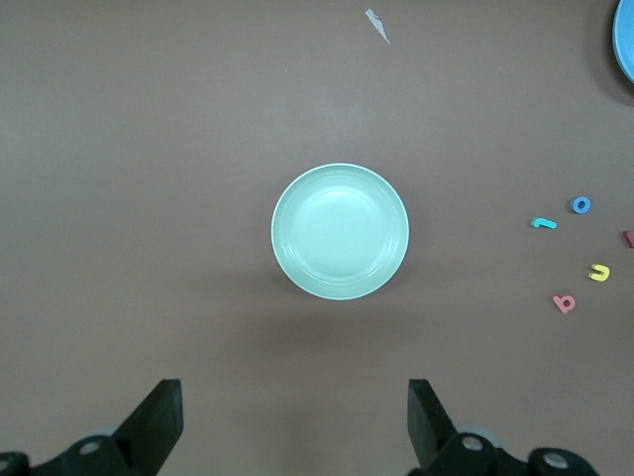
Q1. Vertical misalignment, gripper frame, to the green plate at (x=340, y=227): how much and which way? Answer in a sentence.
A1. To bring the jaws onto the green plate vertically in the wrist view, the gripper should travel 0.048 m up.

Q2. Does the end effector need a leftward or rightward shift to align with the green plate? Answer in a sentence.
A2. Compared with the jaws, the green plate is off to the right.

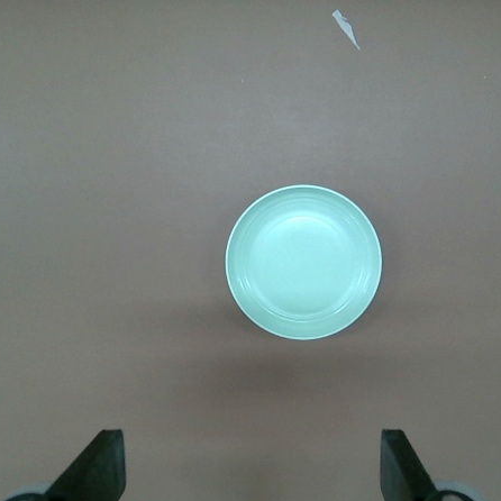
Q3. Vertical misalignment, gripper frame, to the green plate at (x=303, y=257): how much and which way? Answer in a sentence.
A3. To bring the jaws onto the green plate vertically in the wrist view, the gripper should travel 0.048 m up.

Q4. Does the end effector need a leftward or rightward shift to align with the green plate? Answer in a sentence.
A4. Compared with the jaws, the green plate is off to the right.

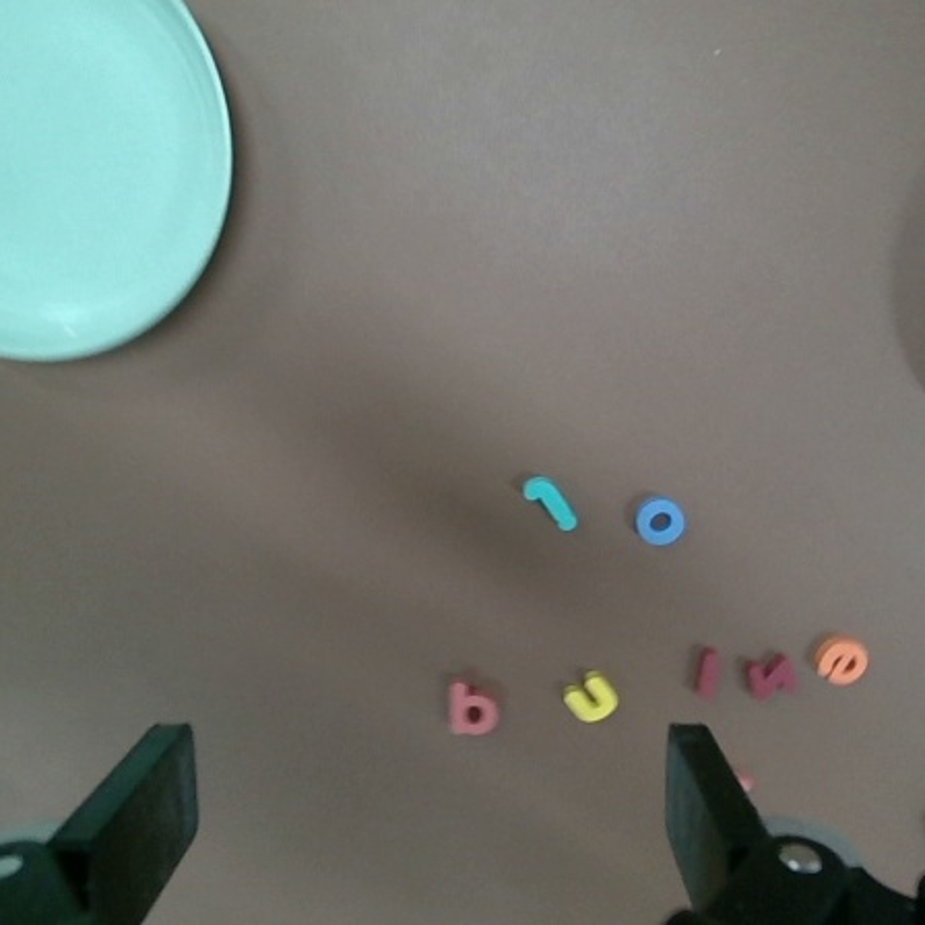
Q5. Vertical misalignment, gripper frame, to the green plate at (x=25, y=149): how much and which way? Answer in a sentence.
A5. To bring the jaws onto the green plate vertically in the wrist view, the gripper should travel 0.180 m up.

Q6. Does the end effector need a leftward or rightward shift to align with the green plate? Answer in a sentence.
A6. Compared with the jaws, the green plate is off to the left.

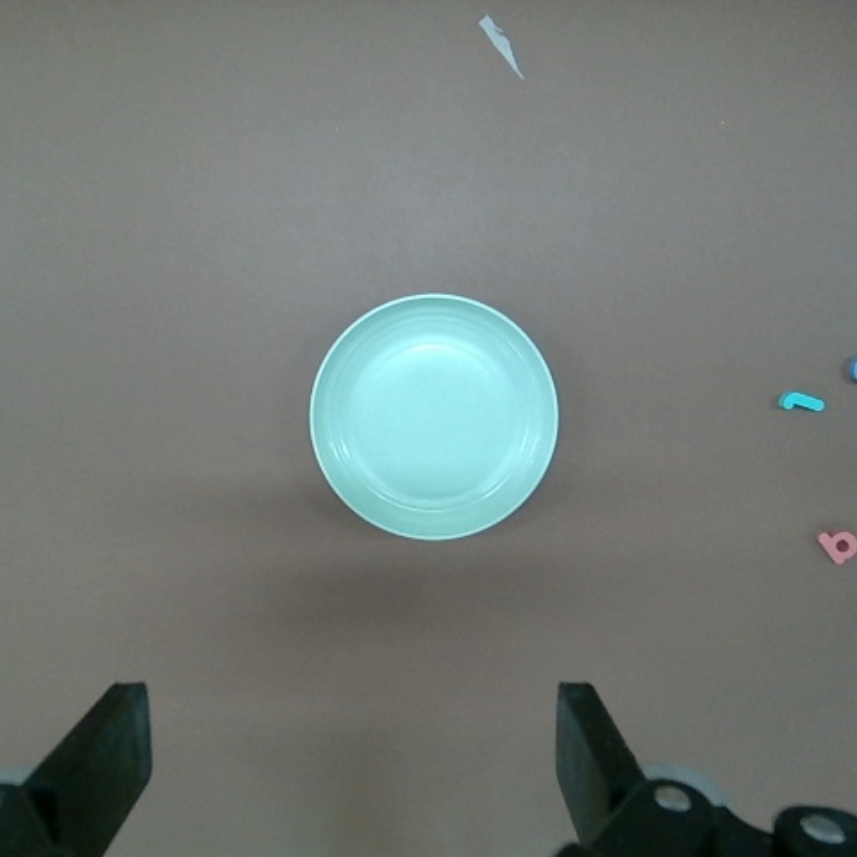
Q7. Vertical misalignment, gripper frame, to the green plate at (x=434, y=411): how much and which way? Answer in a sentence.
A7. To bring the jaws onto the green plate vertically in the wrist view, the gripper should travel 0.047 m up.

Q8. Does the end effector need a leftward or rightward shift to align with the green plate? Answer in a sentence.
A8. Compared with the jaws, the green plate is off to the right.

